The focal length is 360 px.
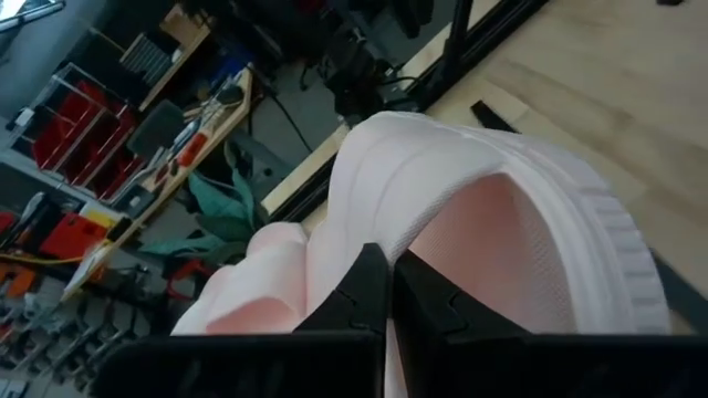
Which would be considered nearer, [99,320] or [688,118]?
[688,118]

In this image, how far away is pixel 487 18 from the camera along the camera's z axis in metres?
0.619

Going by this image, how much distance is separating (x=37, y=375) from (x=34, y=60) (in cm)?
330.5

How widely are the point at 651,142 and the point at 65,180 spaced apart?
5.411m

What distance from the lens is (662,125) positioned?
1.160ft

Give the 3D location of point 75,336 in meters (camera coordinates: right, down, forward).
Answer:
(-1.849, 0.886, 2.333)

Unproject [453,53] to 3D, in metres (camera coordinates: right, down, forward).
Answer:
(0.160, -0.246, 0.591)

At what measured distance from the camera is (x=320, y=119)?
9.683ft

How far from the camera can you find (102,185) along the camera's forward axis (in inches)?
170.76

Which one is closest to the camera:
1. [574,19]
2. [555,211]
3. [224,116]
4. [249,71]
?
[555,211]

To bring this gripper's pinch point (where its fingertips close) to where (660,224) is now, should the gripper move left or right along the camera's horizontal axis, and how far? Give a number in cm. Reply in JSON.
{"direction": "right", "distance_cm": 25.7}

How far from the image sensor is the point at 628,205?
1.099ft

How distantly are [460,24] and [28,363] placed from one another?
3.189 meters

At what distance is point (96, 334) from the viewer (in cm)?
240.0

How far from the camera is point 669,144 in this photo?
13.38 inches

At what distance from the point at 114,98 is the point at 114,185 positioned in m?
1.047

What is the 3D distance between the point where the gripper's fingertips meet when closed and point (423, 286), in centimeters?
3.3

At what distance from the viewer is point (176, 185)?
75.90 inches

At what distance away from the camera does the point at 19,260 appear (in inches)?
85.67

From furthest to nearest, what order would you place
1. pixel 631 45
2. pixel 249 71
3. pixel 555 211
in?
pixel 249 71 → pixel 631 45 → pixel 555 211

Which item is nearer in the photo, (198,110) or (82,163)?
(198,110)

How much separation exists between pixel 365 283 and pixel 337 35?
551 millimetres

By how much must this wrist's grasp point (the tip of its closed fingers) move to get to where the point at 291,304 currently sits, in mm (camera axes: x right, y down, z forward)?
(-62, 62, 175)

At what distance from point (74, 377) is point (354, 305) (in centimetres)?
335.2

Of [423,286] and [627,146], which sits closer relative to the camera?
[423,286]

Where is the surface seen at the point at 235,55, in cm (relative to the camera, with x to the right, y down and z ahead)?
(-136.9, -165.2, 401.8)

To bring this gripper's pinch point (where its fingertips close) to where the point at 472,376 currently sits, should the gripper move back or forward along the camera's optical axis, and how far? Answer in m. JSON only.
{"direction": "back", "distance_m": 0.061}
